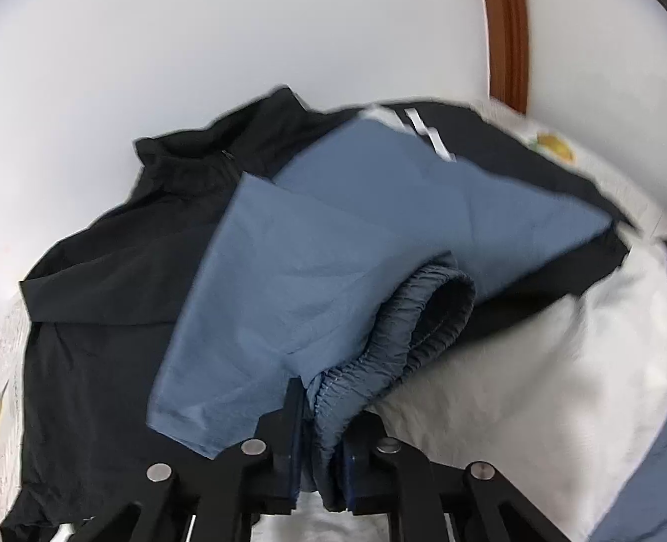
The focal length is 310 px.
Q: Distance of the spot at column 180, row 87 from the lens? Give it in centimetres.
A: 28.1 centimeters.
Q: I'd like the distance from the camera to the spot at column 552, row 451. Give it in centimetres.
A: 10.5 centimeters.
Q: Report the depth value at the spot at column 211, row 73. Give it in centimetres.
A: 28.7 centimeters.
Q: Identify whichever of the spot at column 256, row 494 and the spot at column 516, row 153 lies farther from the camera.
A: The spot at column 516, row 153.
